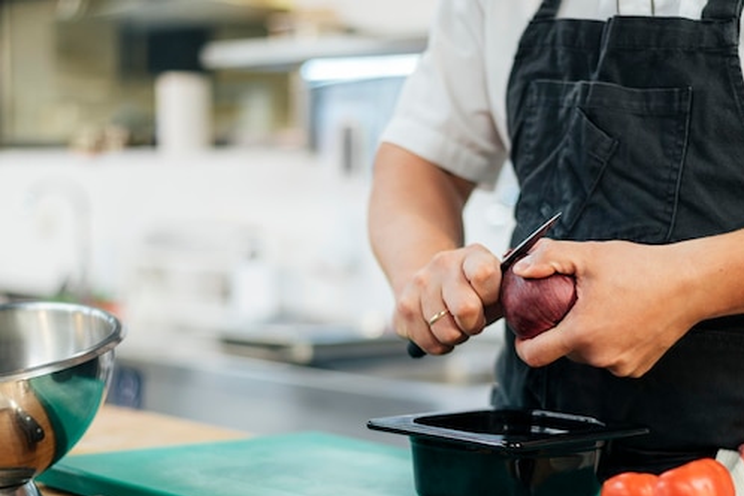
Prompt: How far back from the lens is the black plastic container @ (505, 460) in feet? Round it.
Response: 5 ft.

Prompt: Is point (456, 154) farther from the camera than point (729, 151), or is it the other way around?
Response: Point (456, 154).

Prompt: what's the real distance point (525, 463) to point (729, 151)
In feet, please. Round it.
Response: 1 ft.

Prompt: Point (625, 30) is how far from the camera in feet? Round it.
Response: 5 ft.

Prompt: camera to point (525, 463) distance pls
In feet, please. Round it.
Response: 5 ft.

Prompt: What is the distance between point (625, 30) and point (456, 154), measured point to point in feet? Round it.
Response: 1 ft.

